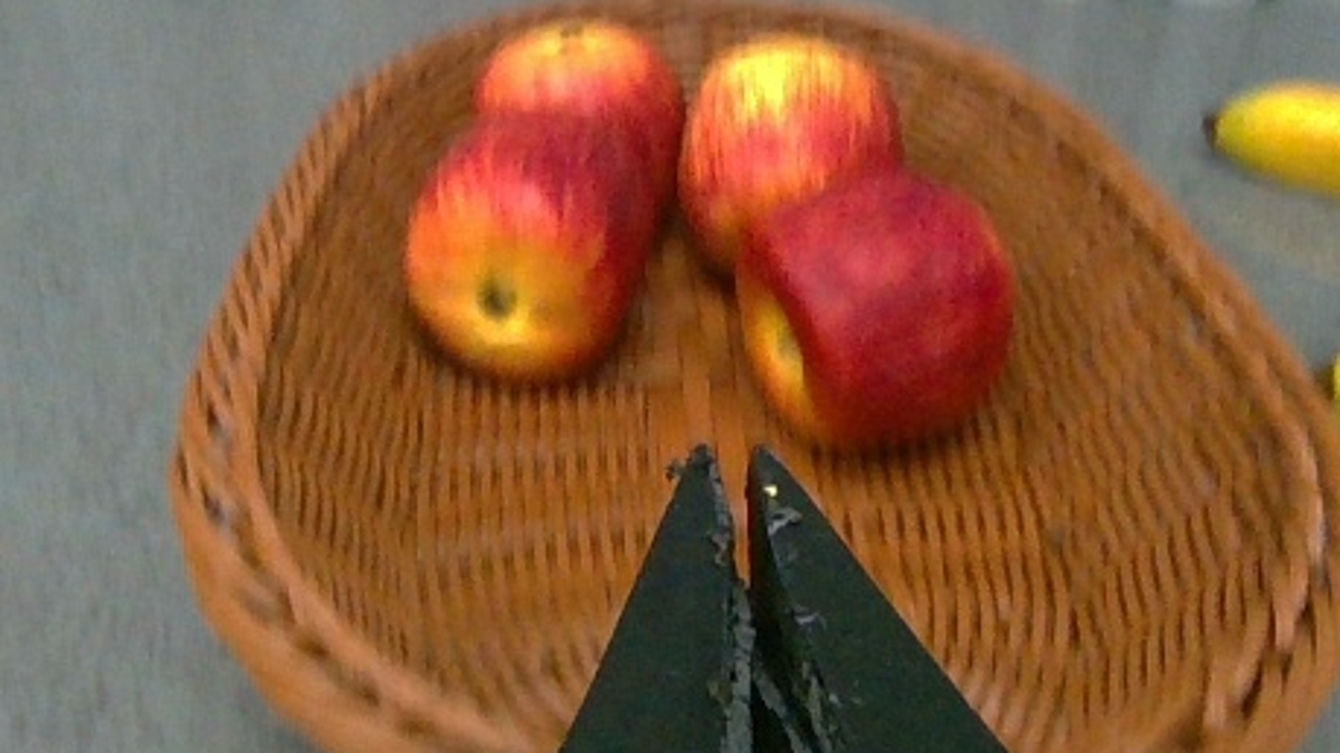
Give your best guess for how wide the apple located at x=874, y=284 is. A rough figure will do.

7cm.

